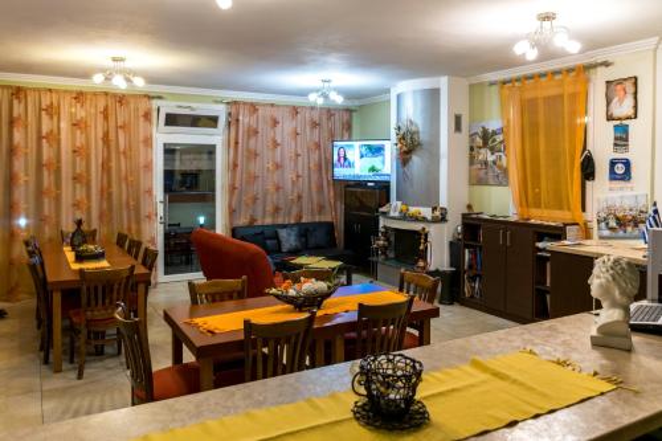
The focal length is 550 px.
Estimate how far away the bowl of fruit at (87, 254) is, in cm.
503.7
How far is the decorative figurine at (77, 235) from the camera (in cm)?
556.6
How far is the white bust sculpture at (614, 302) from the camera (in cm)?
194.1
